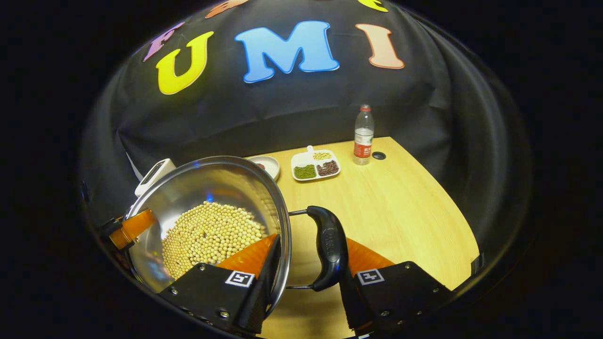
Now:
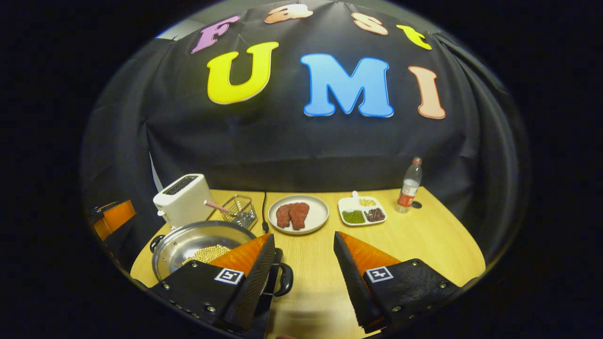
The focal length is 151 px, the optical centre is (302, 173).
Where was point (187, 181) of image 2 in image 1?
[157, 168]
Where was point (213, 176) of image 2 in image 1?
[181, 157]
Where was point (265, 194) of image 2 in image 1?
hidden
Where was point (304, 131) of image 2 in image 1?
[248, 97]
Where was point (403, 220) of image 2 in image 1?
[362, 172]
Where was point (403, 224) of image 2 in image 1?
[360, 177]
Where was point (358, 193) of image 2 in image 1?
[314, 147]
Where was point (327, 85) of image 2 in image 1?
[263, 53]
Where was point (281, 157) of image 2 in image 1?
[231, 125]
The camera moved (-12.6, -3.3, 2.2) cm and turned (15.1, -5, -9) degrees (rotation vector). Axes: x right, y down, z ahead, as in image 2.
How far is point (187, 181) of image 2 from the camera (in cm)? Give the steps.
Same point in image 1: (157, 168)
Lens distortion: too large to triangulate
Depth by eye ~ 42.6 cm
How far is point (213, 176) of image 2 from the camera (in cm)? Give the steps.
Same point in image 1: (181, 157)
Lens distortion: too large to triangulate
Depth by eye ~ 61.0 cm
